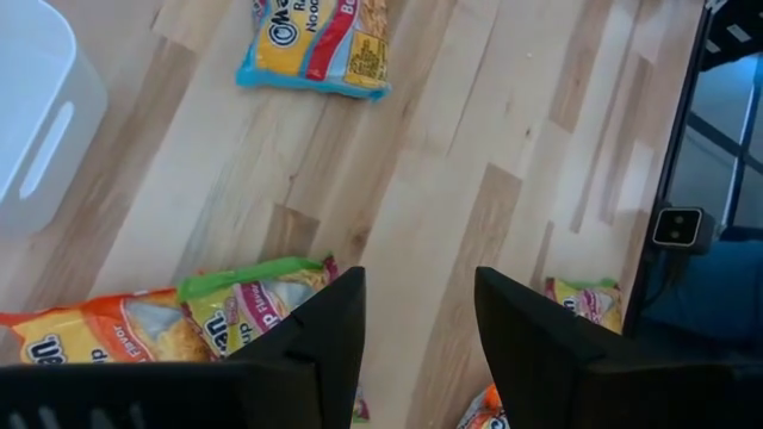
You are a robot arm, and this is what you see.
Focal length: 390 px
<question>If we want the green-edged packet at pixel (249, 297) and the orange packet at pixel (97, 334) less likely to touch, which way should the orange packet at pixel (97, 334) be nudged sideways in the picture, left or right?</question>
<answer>left</answer>
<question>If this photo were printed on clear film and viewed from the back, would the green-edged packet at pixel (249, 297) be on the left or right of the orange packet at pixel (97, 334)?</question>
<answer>left</answer>
